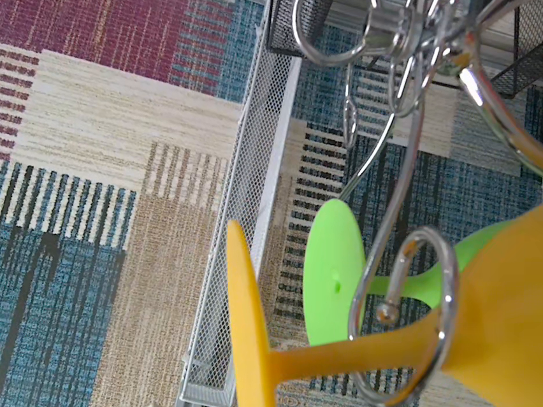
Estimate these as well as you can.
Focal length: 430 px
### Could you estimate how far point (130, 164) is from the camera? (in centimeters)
about 54.2 cm

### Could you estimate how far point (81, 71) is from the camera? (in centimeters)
about 55.6 cm

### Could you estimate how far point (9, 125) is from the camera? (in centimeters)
about 52.8 cm

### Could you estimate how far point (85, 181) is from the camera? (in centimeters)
about 52.9 cm

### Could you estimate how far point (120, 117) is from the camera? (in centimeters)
about 55.2 cm

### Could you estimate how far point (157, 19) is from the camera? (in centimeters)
about 58.7 cm

